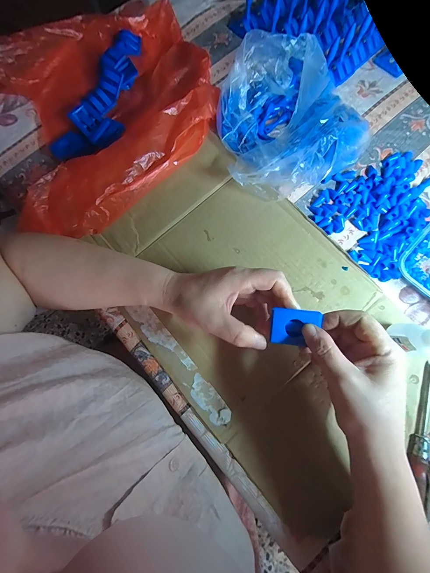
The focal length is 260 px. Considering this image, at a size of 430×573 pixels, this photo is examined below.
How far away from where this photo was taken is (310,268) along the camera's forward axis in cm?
31.3

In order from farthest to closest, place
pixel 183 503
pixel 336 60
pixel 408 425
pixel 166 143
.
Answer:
pixel 336 60
pixel 166 143
pixel 408 425
pixel 183 503

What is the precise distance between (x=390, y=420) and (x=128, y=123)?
460 millimetres

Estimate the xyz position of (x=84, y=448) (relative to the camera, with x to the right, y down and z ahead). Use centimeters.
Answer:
(-9.9, 12.3, 19.7)

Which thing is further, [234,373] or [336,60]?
[336,60]

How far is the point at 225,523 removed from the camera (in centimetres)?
23.5

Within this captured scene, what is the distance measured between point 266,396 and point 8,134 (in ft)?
1.685

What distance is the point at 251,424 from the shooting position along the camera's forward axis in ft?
0.910

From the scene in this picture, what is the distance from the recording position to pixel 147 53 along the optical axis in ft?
1.343

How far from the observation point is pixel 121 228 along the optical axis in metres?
0.339

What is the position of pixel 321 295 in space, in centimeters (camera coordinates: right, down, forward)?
(12.6, 1.0, 30.5)

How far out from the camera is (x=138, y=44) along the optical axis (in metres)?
0.420

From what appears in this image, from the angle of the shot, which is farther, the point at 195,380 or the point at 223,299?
the point at 195,380

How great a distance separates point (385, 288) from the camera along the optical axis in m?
0.306

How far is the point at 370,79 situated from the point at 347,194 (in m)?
0.210

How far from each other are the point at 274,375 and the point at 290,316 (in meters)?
0.088

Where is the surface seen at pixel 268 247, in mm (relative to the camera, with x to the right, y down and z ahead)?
(66, -49, 323)

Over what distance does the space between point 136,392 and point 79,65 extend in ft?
1.605

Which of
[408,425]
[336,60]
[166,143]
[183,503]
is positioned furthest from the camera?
[336,60]

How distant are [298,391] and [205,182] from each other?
0.925ft

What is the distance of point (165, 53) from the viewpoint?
40.0 centimetres

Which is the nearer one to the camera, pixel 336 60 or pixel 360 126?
pixel 360 126

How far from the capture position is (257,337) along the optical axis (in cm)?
23.5
